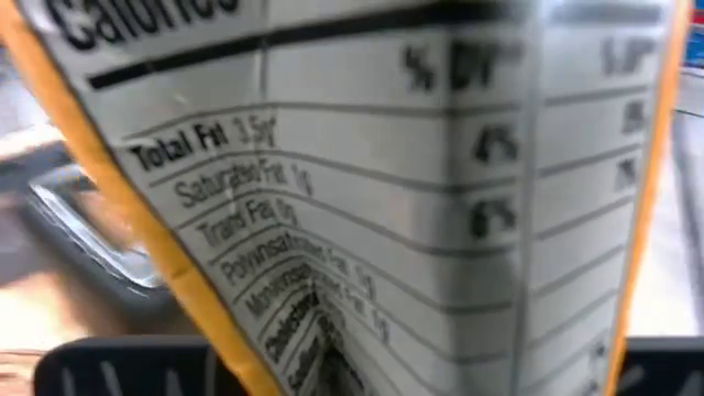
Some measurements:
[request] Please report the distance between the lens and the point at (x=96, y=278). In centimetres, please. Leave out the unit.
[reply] 29.0
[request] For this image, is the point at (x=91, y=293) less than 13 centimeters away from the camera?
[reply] No
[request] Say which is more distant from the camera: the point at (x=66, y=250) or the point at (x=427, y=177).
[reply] point at (x=66, y=250)
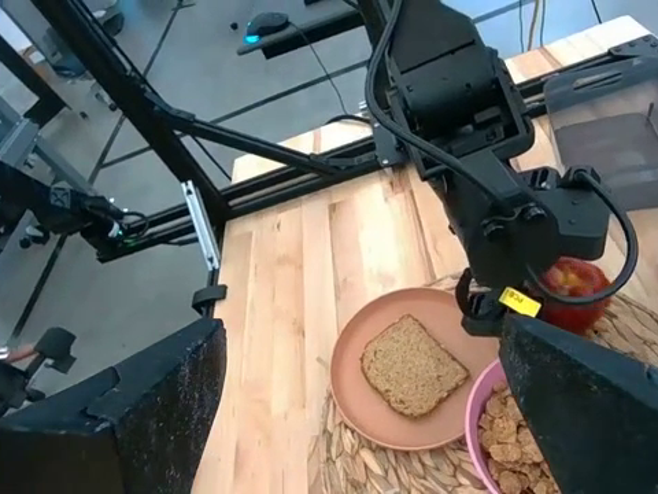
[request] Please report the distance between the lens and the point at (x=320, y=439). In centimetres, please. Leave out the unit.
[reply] 48.7
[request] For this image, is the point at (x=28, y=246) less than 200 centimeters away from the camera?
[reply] No
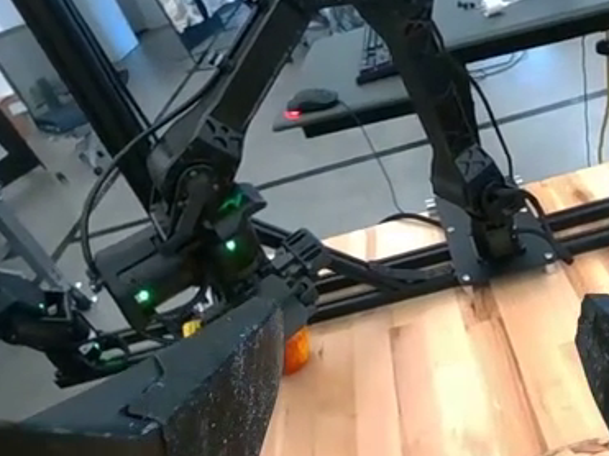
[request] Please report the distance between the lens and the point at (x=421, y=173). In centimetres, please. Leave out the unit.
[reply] 255.8
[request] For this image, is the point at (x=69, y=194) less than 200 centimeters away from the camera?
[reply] No
